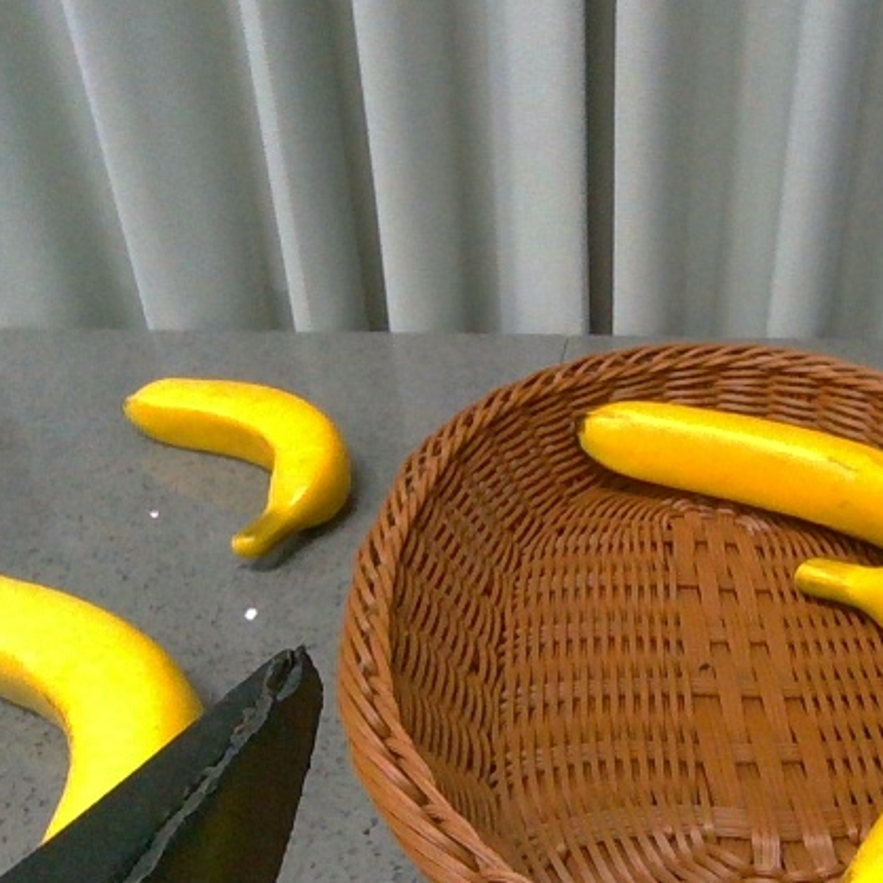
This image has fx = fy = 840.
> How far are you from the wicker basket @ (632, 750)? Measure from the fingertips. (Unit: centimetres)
Approximately 19.3 centimetres.
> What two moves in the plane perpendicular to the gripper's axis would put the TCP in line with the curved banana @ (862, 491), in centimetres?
Right: 11.5 centimetres and down: 11.1 centimetres.
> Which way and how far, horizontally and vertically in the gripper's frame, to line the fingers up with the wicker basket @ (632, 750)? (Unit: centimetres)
Right: 1.4 centimetres and down: 15.0 centimetres.
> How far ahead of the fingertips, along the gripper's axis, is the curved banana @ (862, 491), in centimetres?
Approximately 22.4 centimetres.
